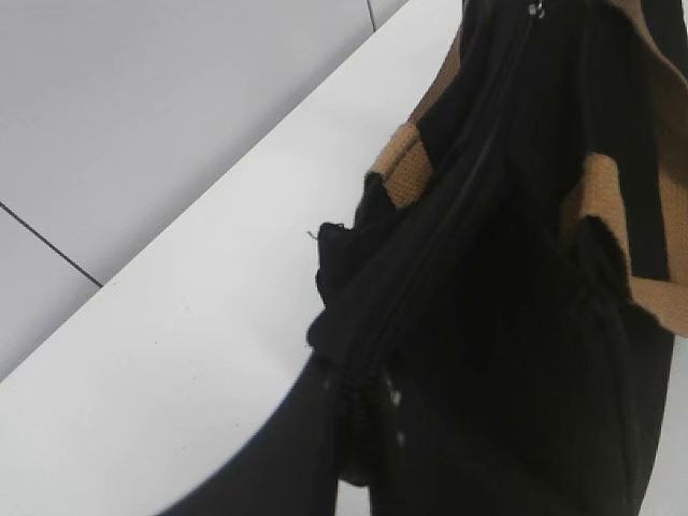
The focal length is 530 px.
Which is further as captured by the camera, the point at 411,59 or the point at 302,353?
the point at 411,59

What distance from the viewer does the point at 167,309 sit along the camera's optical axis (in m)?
0.36

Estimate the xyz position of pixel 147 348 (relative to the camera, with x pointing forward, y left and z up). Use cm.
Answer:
(34.4, 12.9, -6.9)

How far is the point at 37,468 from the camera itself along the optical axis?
0.32 m

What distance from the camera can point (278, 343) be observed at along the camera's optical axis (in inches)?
12.77

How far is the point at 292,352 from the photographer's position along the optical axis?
12.55 inches

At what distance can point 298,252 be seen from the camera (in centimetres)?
36.1

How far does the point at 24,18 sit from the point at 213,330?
0.774 feet

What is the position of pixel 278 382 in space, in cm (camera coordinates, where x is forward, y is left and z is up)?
(31.0, 4.0, -8.1)

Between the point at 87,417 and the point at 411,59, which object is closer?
the point at 87,417

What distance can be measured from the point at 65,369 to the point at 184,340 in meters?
0.09

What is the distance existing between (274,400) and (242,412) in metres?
0.02

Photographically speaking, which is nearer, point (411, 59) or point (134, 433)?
point (134, 433)

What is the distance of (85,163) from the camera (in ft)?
1.35

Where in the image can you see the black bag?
(517, 270)

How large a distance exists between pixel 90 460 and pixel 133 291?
4.41 inches

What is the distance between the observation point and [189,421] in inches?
12.14

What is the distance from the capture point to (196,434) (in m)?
0.30
